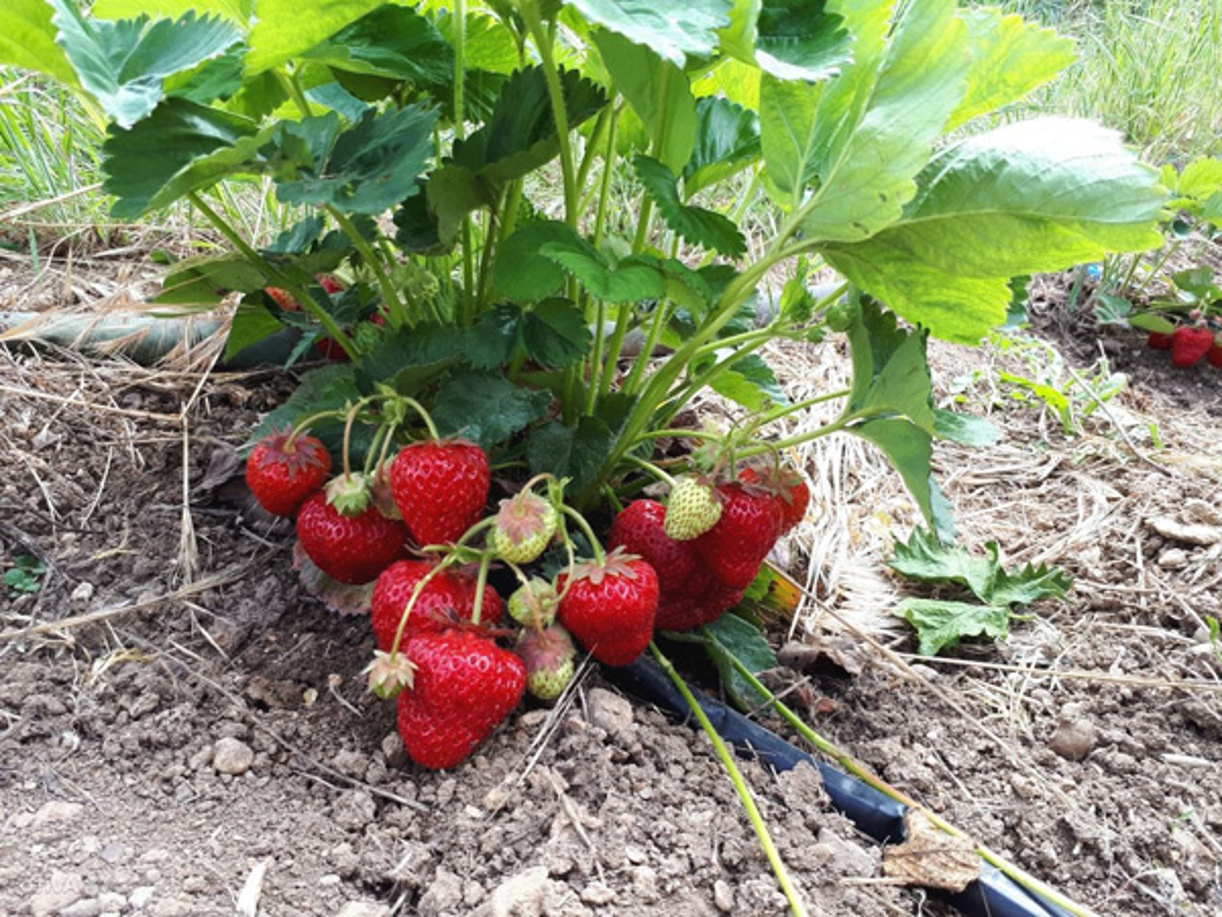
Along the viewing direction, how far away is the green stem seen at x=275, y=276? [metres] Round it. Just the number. 0.53
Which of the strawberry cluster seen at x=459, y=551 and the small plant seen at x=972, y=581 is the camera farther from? small plant
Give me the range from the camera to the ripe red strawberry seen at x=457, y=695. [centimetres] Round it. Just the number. 46
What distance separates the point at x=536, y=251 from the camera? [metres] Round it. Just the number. 0.49
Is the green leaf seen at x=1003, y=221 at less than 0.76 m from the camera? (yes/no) Yes.
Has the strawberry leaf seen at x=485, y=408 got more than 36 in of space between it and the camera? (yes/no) No.
